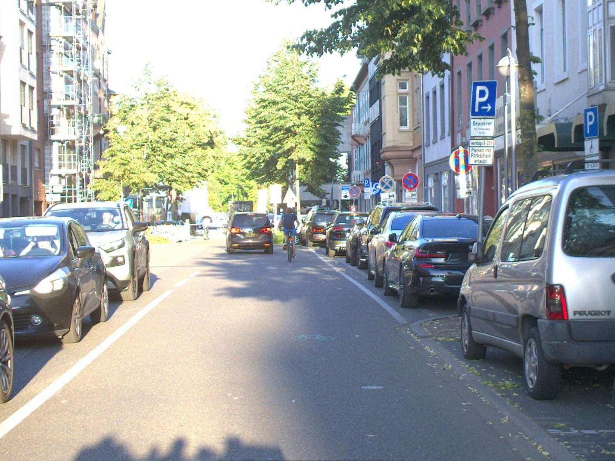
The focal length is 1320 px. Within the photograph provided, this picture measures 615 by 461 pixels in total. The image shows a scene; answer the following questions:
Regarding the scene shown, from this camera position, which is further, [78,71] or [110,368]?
[78,71]

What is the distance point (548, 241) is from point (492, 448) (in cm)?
224

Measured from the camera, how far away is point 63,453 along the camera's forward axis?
8.35 meters

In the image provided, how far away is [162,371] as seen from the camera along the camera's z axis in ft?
40.5

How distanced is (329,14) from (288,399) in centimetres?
748

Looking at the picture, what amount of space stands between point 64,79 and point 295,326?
63347mm

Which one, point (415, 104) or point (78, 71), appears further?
point (78, 71)

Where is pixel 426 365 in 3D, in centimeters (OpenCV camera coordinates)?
(118, 133, 1302)

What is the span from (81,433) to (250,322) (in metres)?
8.73

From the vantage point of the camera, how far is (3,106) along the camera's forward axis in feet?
208

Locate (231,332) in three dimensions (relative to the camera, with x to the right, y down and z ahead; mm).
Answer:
(-942, 1246, 16278)

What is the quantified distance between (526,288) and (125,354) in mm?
5043

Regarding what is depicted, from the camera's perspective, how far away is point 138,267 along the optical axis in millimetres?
20846

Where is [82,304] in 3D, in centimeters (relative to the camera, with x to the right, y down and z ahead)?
(-246, 80, 1434)

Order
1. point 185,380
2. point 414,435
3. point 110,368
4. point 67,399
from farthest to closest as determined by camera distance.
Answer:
point 110,368 → point 185,380 → point 67,399 → point 414,435

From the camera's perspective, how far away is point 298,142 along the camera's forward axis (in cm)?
7245

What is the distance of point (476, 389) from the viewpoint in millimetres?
11396

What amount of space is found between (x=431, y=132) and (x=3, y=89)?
20.9m

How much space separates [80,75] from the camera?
7963 cm

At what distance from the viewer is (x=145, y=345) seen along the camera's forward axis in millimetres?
14873

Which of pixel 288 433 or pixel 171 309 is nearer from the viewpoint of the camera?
pixel 288 433

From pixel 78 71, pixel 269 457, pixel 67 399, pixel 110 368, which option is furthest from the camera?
pixel 78 71

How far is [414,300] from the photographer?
783 inches
